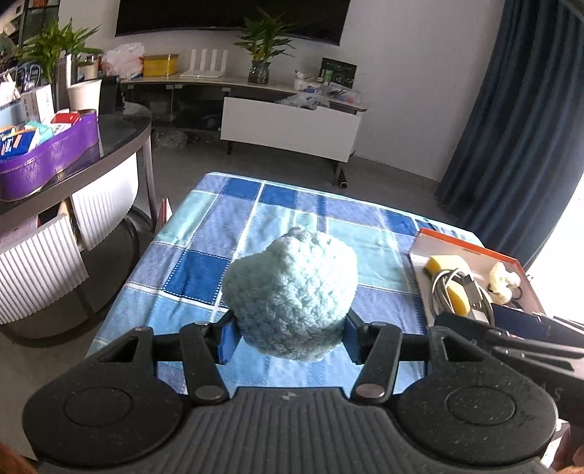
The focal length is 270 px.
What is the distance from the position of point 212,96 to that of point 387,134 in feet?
3.351

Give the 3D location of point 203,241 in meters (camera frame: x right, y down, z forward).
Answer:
(-0.106, -0.009, 0.321)

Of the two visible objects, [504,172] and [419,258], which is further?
[504,172]

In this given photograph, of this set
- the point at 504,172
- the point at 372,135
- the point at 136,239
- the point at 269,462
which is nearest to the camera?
the point at 269,462

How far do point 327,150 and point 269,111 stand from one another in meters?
0.306

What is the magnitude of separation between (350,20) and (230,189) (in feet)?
4.419

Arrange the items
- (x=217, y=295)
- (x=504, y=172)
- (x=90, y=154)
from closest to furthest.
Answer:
(x=217, y=295) < (x=90, y=154) < (x=504, y=172)

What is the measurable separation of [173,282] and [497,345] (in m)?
0.278

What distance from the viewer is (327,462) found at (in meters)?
0.039

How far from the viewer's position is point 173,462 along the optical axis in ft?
0.117

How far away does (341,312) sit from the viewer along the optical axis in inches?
4.56

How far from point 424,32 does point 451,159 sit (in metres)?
0.844

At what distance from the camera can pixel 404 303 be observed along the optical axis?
1.002 ft

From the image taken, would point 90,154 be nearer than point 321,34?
Yes

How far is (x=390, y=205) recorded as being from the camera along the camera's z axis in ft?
4.355

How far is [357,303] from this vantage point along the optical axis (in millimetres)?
294

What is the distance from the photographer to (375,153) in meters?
1.569

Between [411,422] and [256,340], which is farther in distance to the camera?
[256,340]

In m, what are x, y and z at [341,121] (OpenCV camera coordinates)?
(0.212, -0.538, 1.052)

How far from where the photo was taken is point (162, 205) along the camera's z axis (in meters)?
0.683

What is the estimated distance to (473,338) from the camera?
0.372 ft

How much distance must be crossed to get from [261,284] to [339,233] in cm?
29.7

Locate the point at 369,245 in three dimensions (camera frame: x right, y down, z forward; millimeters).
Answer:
(114, -5, 382)
